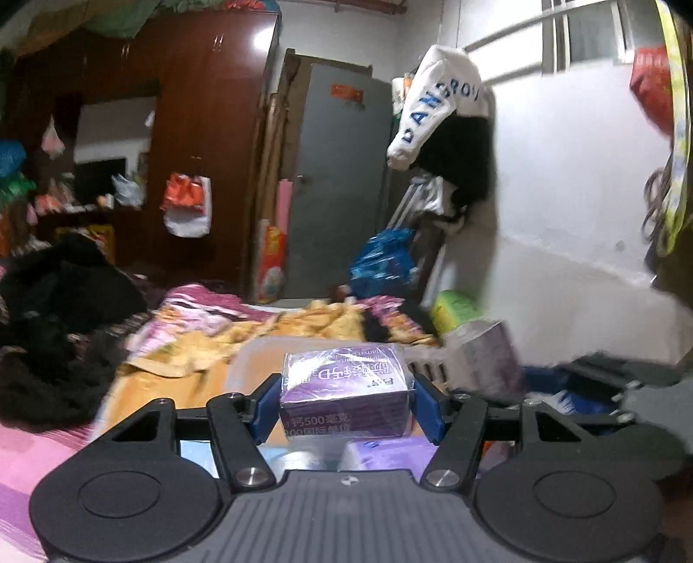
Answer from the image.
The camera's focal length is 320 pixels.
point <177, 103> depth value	5.5ft
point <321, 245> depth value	8.5ft
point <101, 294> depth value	2.9ft
